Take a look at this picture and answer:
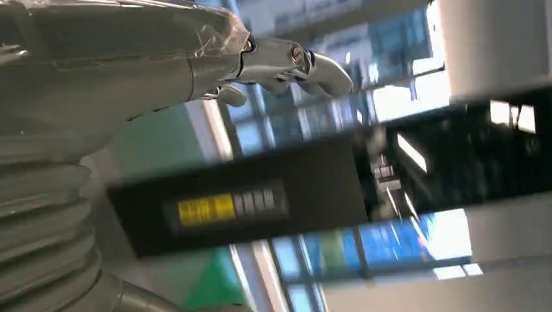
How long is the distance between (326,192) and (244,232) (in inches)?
5.58

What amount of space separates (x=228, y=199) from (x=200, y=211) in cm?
5.2

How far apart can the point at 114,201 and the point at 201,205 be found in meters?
0.154

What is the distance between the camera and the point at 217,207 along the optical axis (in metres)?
0.424

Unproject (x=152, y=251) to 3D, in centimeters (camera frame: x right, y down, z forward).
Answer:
(-21.6, 15.8, 46.5)

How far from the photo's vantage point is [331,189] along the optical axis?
1.259 ft

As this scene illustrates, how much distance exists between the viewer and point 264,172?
395mm

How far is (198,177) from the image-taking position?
1.367 feet

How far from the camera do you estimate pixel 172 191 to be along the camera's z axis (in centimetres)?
43.0

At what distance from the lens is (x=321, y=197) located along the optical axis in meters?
0.389

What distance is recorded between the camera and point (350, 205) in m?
0.385

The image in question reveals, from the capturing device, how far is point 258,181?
400 mm

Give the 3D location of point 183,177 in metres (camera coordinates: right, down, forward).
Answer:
(-0.148, 0.031, 0.422)

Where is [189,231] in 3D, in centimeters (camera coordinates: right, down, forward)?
(-14.5, 11.9, 44.3)

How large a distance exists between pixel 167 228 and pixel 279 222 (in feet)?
0.610

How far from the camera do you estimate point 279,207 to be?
0.405m
